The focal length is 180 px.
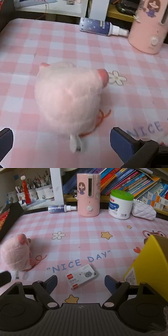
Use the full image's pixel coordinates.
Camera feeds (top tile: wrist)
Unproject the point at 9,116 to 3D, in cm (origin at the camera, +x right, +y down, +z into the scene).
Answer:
(-10.1, 4.5, 23.1)

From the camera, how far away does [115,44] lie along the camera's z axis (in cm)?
42.2

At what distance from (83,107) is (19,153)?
0.316 ft

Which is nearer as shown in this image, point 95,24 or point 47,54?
point 47,54

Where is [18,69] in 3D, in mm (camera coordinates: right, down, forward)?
(-113, -25, 300)

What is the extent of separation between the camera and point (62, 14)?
51.7 centimetres

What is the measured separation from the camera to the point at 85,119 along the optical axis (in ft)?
0.644

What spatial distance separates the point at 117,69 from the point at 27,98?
18.1 centimetres

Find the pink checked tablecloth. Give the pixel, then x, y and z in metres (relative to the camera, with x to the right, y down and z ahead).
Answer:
[17, 54], at (-0.125, -0.056, 0.329)

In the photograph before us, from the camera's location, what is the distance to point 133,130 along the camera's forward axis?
0.255 m

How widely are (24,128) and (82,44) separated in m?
0.231

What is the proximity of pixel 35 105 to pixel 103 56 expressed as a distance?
0.186 meters

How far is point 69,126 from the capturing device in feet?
0.636

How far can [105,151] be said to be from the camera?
0.224 metres

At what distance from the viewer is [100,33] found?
430 mm

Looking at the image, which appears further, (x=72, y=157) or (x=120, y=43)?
(x=120, y=43)

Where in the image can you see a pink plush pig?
(71, 96)

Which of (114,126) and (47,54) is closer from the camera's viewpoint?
(114,126)

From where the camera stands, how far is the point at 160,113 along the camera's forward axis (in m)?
0.290
